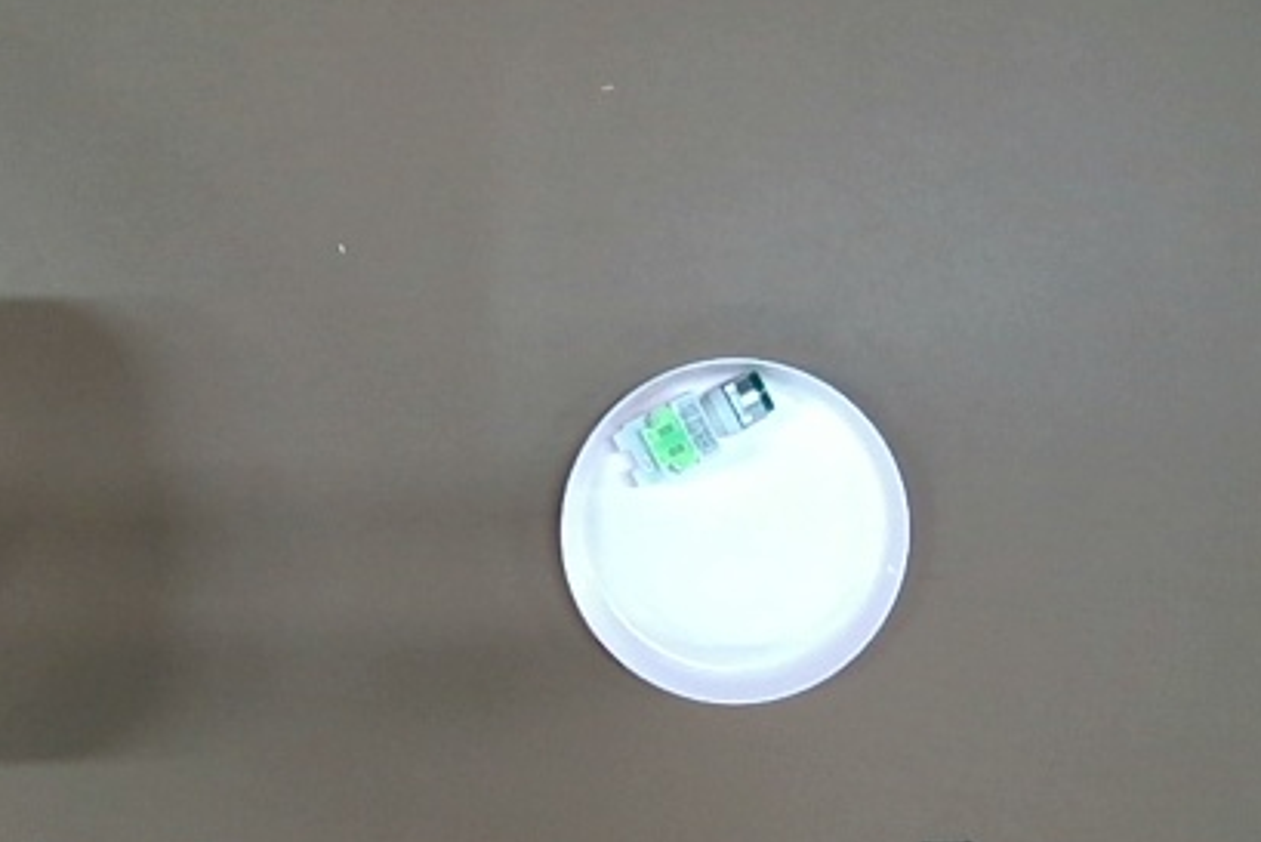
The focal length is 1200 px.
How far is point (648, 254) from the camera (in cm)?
64.3
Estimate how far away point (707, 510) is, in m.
0.646
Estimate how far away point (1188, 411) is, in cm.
64.1
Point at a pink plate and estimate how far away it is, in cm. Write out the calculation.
Location: (735, 575)
Opposite edges: (559, 532), (907, 532)
Apparent size = 907 - 559 = 348 px
Physical size ≈ 18.6 cm
Distance from the camera = focal length · physical size / apparent size = 1200 · 18.6 / 348 = 64.1 cm
